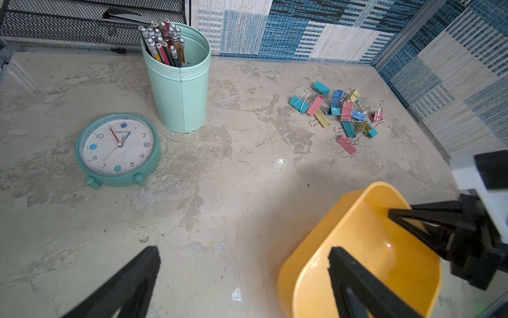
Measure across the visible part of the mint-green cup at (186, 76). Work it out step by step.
True size ≈ 9.8 cm
Endpoints: (151, 85), (209, 71)
Size in pixels = √((209 - 151)² + (85 - 71)²) = 60 px
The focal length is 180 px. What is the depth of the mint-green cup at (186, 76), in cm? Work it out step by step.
Distance = focal length × true size / size in pixels = 180 × 9.8 / 60 = 29.4 cm
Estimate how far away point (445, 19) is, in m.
0.568
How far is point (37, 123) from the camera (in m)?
0.323
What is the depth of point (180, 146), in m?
0.365
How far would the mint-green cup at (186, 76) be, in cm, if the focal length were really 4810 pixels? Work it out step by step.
Distance = focal length × true size / size in pixels = 4810 × 9.8 / 60 = 785.6 cm
